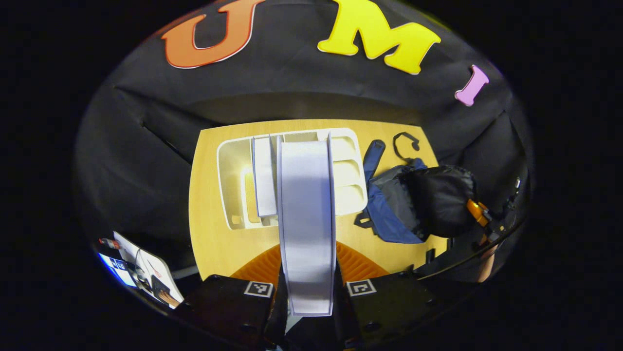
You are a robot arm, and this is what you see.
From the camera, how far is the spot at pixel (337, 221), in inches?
roughly 18.8 in
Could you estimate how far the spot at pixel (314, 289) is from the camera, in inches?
roughly 3.5 in
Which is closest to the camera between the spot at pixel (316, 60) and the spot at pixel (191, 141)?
the spot at pixel (316, 60)
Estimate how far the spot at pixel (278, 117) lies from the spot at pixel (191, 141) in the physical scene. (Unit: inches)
roughly 18.4 in
